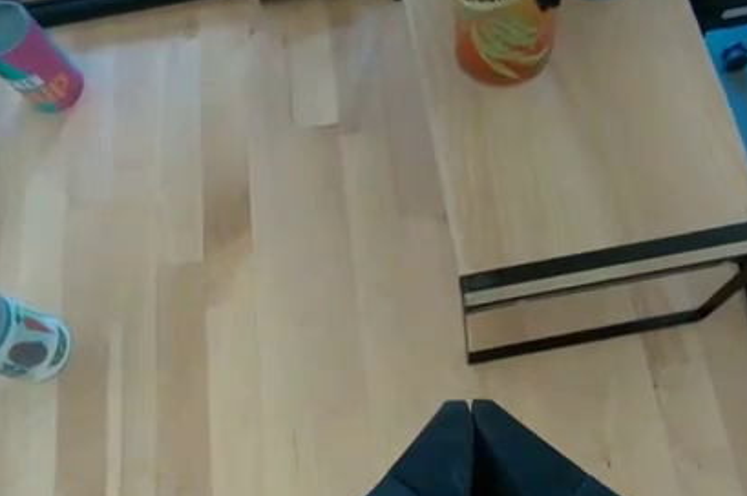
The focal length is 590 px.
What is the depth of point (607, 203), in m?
0.379
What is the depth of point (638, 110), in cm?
39.7
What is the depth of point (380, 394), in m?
0.509
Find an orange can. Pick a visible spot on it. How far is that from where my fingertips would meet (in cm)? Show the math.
Where the fingertips would meet: at (465, 429), depth ≈ 11.0 cm
Orange can: at (503, 33), depth ≈ 37.1 cm
Ahead = object depth − fingertip depth = 37.1 − 11.0 = 26.1 cm
Right of the fingertips ≈ 4.8 cm
Down from the fingertips ≈ -20.4 cm
Distance = √(ahead² + right² + down²) = √(26.1² + 4.8² + (-20.4)²) = 33.5 cm
